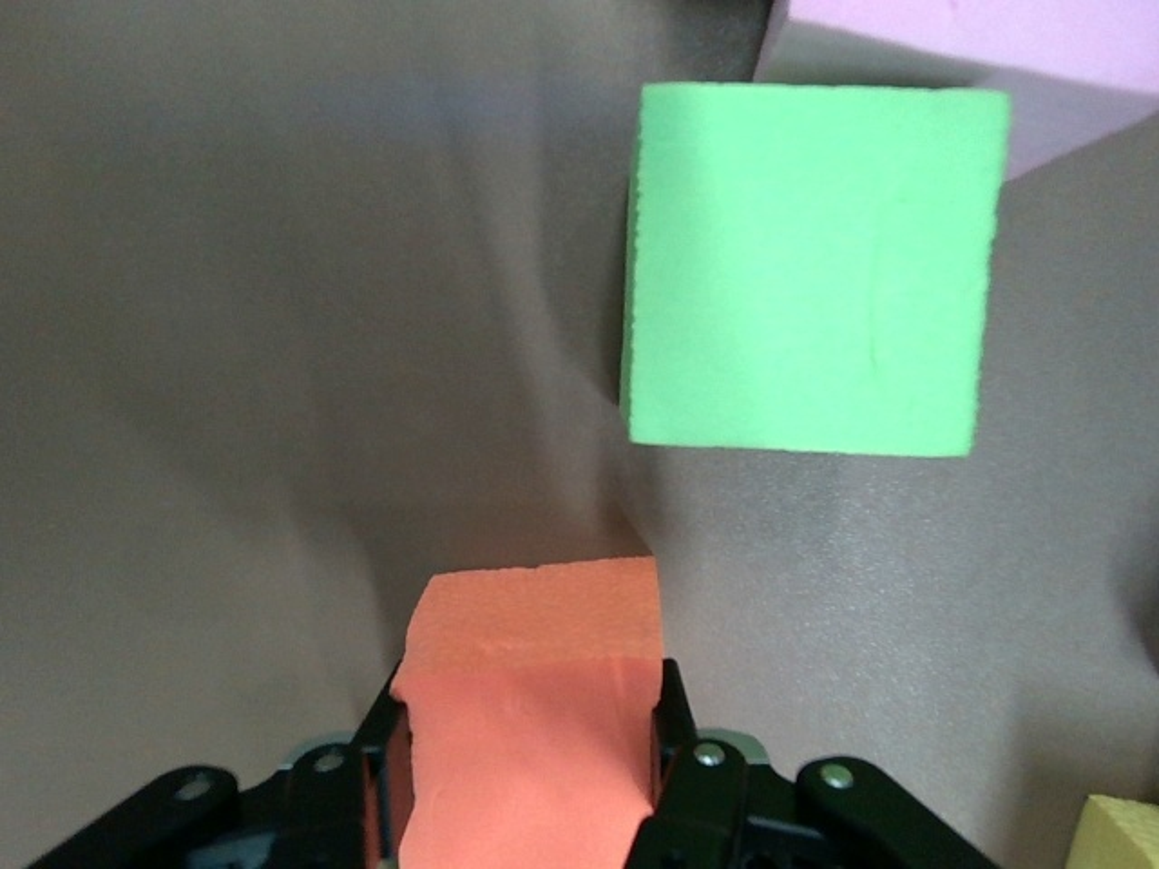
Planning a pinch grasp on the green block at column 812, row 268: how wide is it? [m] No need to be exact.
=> about 0.06 metres
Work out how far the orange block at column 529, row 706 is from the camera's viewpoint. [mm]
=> about 131 millimetres
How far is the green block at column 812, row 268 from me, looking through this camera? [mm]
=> about 116 millimetres
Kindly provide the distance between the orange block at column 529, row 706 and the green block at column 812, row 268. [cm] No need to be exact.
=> about 9 centimetres
